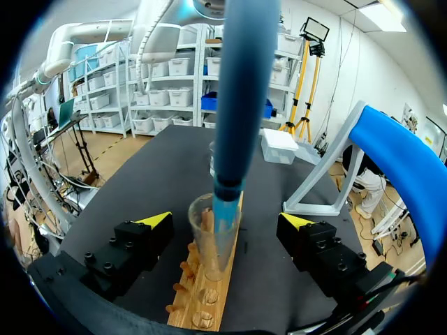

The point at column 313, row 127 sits 6.9 feet from the camera.
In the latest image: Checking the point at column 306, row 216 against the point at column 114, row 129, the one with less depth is the point at column 306, row 216.
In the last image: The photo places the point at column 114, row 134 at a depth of 7.3 feet.
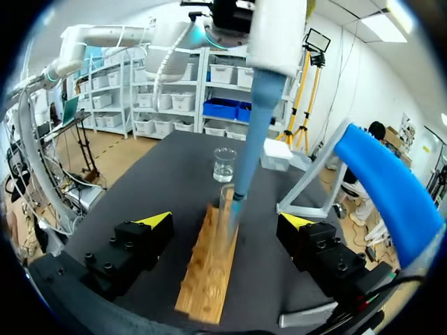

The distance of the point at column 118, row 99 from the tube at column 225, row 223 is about 11.2 feet.
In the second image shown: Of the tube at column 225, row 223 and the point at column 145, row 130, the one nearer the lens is the tube at column 225, row 223.
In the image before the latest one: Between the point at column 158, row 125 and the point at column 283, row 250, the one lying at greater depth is the point at column 158, row 125.
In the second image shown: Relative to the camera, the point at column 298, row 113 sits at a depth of 6.6 feet.
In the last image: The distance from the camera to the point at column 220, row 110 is 5.6 feet.
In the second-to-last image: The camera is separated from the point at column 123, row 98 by 7.1 feet.
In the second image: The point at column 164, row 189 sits 1.2 feet from the camera.
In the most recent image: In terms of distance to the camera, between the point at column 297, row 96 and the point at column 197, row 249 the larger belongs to the point at column 297, row 96.
